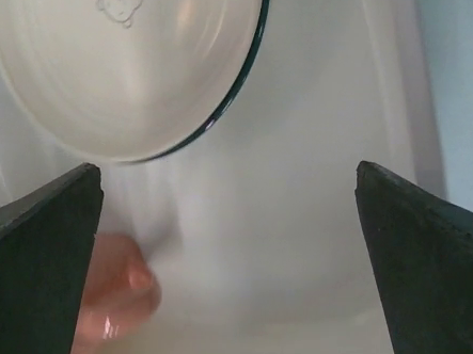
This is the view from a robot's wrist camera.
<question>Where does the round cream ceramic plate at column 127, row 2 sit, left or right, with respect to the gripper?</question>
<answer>Left</answer>
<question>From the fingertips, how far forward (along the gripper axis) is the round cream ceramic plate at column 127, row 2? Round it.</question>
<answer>Approx. 15 centimeters</answer>
